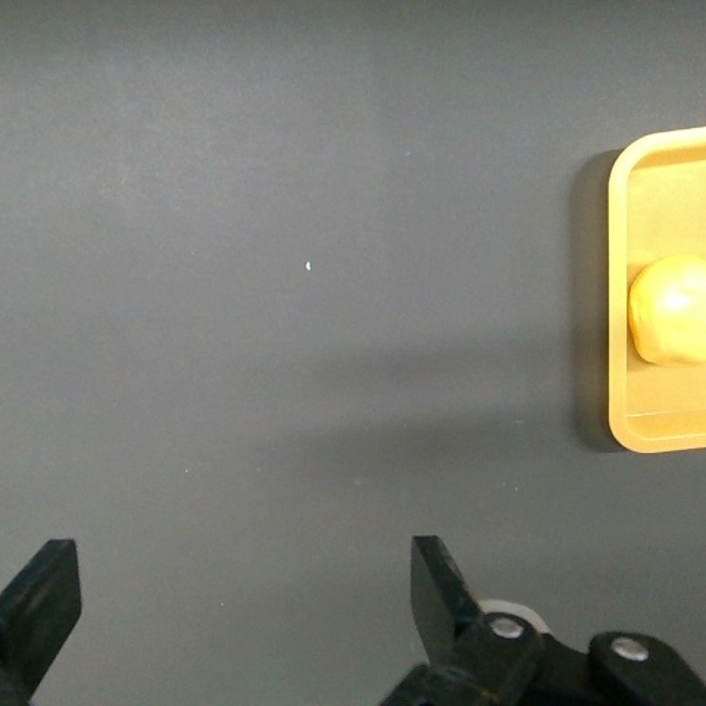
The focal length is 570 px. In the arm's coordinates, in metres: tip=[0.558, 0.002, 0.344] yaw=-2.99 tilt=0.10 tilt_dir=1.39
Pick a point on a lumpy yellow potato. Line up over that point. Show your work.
Lumpy yellow potato: pixel (675, 312)
Going straight down, the gripper lands at: (283, 358)
Error right in the image: about 0.307 m
Error up in the image: about 0.039 m
Image right, in the arm's axes = (cos(yaw), sin(yaw)) = (cos(-2.99), sin(-2.99)) = (-0.989, -0.151)
Image up, in the arm's axes = (-sin(yaw), cos(yaw)) = (0.151, -0.989)
Move = error right * image right + error up * image up = 0.307 * (-0.989, -0.151) + 0.039 * (0.151, -0.989) = (-0.298, -0.085) m
Target = tip + move = (0.558, 0.002) + (-0.298, -0.085) = (0.260, -0.083) m
Distance to move = sqrt((-0.298)^2 + (-0.085)^2) = 0.310 m
Lined up before the move (within 0.02 m)? 0.310 >= 0.02, so no
